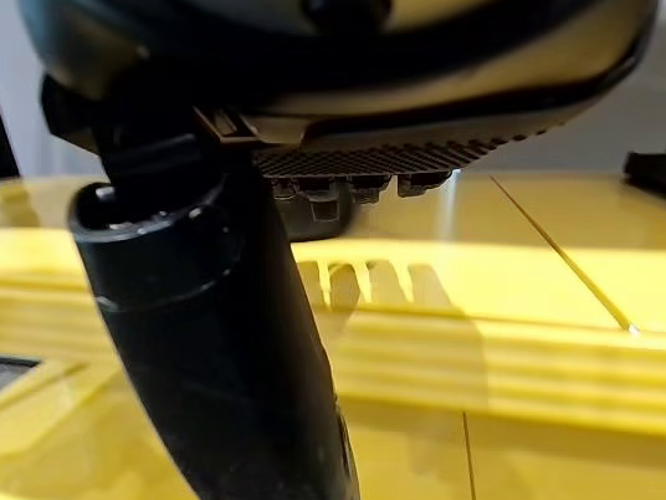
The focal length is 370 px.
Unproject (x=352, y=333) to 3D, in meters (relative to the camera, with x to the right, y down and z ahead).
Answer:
(0.009, 0.041, 0.183)

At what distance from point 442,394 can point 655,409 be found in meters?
0.088

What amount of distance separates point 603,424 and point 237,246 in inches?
7.58

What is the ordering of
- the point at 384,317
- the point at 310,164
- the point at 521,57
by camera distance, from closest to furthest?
the point at 521,57 < the point at 310,164 < the point at 384,317

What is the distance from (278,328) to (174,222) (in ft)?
0.089

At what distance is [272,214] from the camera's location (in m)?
0.071

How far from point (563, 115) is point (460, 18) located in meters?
0.025

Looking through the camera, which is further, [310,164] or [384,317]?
[384,317]

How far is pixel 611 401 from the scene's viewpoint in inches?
6.45

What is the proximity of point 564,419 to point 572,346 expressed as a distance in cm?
3.8

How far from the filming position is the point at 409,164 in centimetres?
8.0

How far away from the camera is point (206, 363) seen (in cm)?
6.6

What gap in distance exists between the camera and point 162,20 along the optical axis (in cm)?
4.8

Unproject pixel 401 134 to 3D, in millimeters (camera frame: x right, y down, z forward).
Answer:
(12, -20, 65)

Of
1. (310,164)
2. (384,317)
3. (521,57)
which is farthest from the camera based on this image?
(384,317)

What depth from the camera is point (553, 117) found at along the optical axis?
6.2 centimetres

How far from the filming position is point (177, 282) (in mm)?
60

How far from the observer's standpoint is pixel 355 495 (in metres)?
0.098

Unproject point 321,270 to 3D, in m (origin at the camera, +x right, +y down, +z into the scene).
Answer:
(-0.008, 0.013, 0.234)

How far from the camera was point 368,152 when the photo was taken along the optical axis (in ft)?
0.239

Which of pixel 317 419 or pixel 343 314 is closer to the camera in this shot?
pixel 317 419
